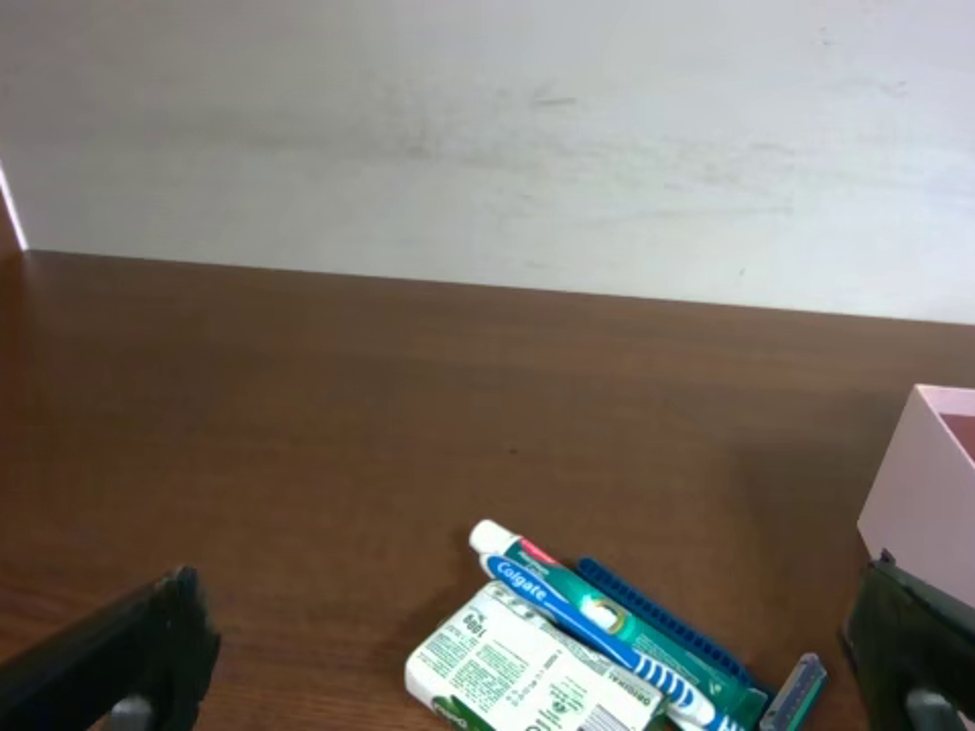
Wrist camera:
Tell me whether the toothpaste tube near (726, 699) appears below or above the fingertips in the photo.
Below.
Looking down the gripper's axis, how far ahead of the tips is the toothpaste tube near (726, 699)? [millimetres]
About 103 millimetres.
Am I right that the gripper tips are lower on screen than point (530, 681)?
No.
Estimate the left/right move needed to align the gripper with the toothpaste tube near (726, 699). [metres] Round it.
0.07 metres to the right.
